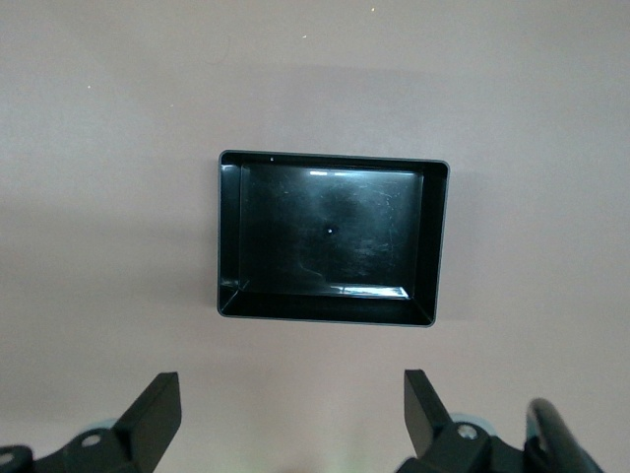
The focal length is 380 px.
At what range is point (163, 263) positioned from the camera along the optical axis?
663mm

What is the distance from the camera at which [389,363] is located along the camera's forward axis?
67.6 centimetres

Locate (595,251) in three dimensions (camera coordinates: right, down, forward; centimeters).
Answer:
(46.6, 2.3, 63.4)

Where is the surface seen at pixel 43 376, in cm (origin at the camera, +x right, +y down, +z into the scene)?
(-50.8, 25.8, 70.0)

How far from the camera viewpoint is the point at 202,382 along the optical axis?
0.69 meters

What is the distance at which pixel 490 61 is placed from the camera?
0.60 m

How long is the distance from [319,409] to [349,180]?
0.41 meters

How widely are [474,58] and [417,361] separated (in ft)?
1.68

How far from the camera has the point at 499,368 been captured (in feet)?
2.19

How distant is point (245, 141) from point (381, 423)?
554 mm

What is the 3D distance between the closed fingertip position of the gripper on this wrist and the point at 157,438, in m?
0.06

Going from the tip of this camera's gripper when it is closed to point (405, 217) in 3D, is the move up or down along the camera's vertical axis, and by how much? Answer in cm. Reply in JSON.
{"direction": "up", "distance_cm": 9.4}

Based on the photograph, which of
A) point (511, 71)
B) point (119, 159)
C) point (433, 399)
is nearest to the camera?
point (433, 399)

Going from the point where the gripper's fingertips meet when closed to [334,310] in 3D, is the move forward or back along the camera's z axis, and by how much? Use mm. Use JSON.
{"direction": "forward", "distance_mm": 434}

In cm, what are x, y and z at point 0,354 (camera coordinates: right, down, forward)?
(-58.4, 21.4, 69.6)

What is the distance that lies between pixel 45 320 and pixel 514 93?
89.5cm

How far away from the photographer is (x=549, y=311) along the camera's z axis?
0.65 metres

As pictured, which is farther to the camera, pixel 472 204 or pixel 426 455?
pixel 472 204

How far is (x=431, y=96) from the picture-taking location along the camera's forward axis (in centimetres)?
60.7

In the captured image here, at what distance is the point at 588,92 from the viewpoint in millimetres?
598

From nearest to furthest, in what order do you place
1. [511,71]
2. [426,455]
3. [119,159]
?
[426,455] → [511,71] → [119,159]

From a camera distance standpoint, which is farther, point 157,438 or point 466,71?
point 466,71

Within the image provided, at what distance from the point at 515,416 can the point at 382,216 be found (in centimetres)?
43.8

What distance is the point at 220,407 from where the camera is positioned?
697 millimetres

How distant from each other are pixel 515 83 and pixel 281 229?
443 millimetres

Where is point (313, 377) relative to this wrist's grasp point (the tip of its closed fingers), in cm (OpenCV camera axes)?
(0.4, 19.2, 52.0)

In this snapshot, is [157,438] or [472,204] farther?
[472,204]
